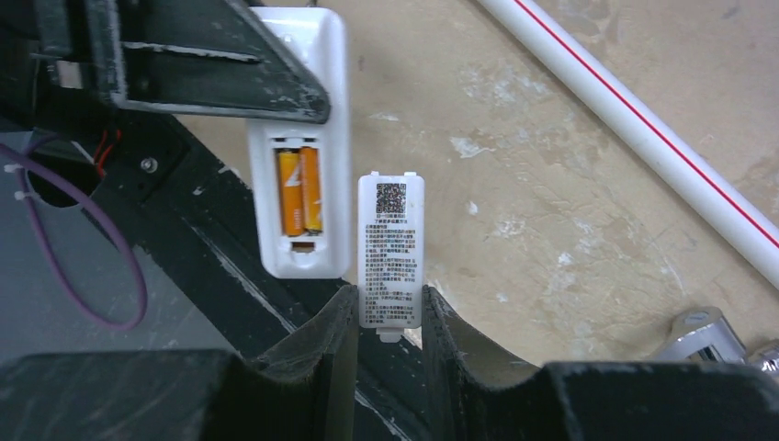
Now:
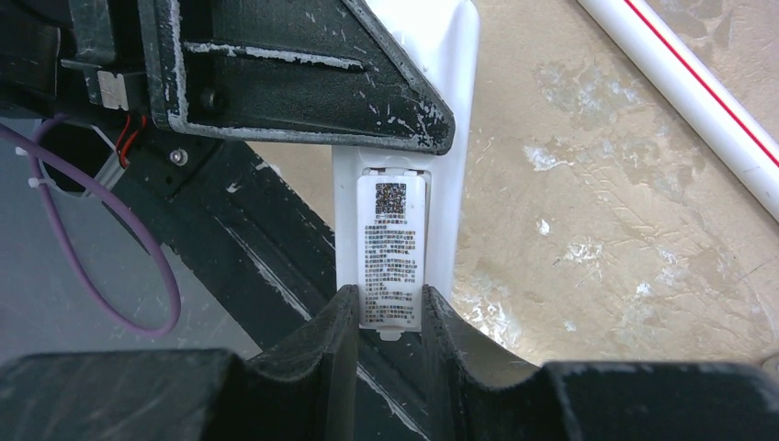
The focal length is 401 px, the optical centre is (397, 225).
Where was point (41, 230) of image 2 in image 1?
[26, 239]
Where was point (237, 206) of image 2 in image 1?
[202, 207]
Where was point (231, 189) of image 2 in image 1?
[196, 192]
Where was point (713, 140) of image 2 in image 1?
[609, 120]
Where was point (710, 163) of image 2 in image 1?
[613, 142]
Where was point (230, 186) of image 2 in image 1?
[195, 190]
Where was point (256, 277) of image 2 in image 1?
[219, 270]
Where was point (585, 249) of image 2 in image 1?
[510, 225]
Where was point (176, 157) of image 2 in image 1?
[147, 165]
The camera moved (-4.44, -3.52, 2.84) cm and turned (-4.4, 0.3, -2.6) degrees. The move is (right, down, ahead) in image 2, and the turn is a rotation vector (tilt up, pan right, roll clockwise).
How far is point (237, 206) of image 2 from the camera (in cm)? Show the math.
Same point in image 1: (202, 207)
Lens distortion: small
Corrected for the turn = (202, 207) rotated by (4.4, -0.3, 2.6) degrees = (200, 167)
Shift in y = 167 − 206 = -39 px
Pixels from centre = 167 − 225 = -58 px
Depth = (focal length × move down − pixels from centre × move ahead) / shift = (401 × (-3.52) − (-58) × 2.84) / (-39) = (-1411.52 − (-164.72)) / (-39) = -1246.8 / (-39) = 32.0 cm
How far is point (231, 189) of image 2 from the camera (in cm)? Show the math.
Same point in image 1: (196, 192)
Lens distortion: small
Corrected for the turn = (196, 192) rotated by (4.4, -0.3, 2.6) degrees = (194, 151)
Shift in y = 151 − 189 = -38 px
Pixels from centre = 151 − 225 = -74 px
Depth = (focal length × move down − pixels from centre × move ahead) / shift = (401 × (-3.52) − (-74) × 2.84) / (-38) = (-1411.52 − (-210.16)) / (-38) = -1201.36 / (-38) = 31.6 cm
